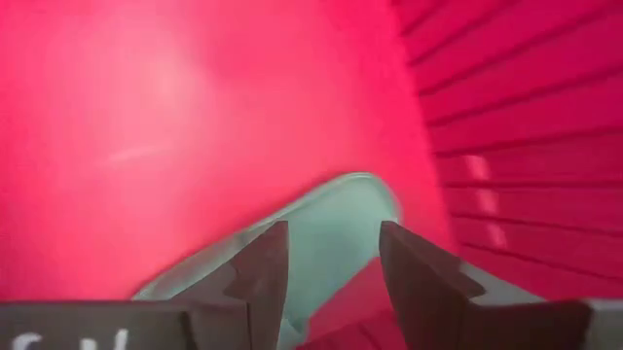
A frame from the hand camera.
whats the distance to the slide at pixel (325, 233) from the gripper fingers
6.9 inches
